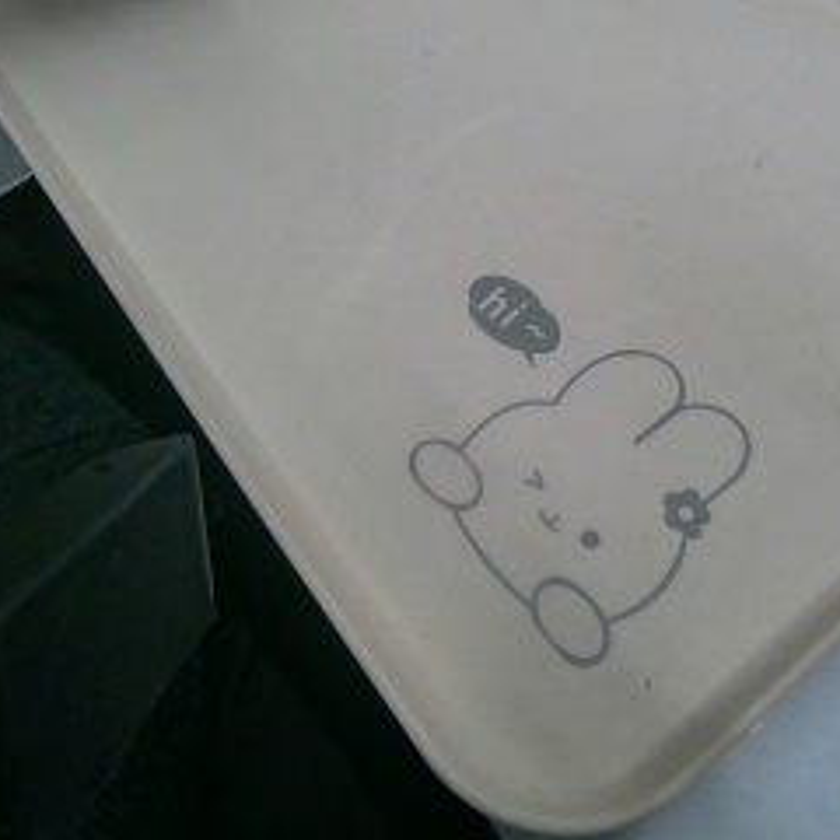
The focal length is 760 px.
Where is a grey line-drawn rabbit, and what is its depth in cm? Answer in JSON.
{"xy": [582, 502], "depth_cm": 18.5}
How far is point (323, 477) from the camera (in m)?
0.19
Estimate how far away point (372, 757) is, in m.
0.17
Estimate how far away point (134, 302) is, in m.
0.22
